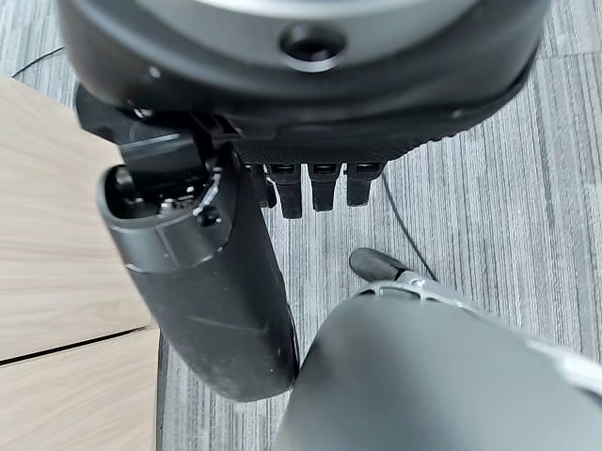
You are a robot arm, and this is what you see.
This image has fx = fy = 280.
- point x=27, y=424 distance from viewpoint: 39.6 cm
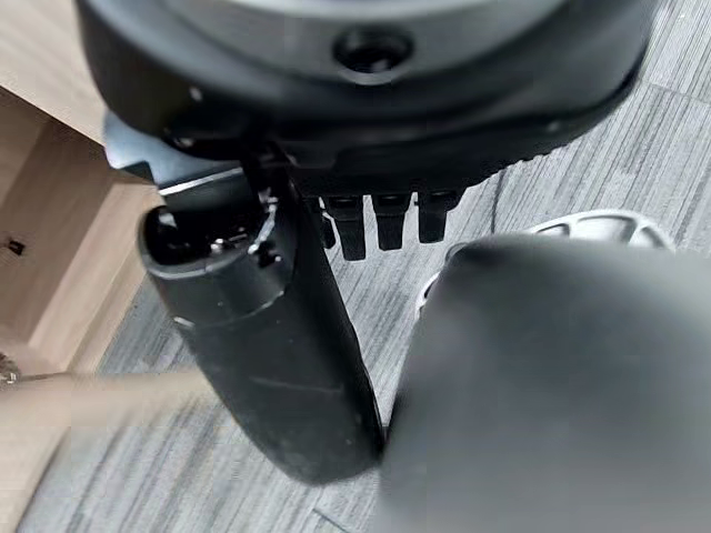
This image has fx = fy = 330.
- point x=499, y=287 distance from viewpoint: 10.1 cm
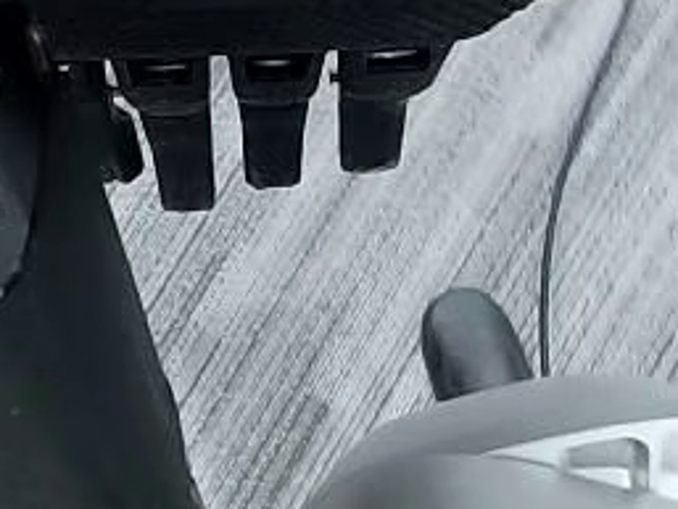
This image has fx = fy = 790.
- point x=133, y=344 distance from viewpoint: 7.6 cm
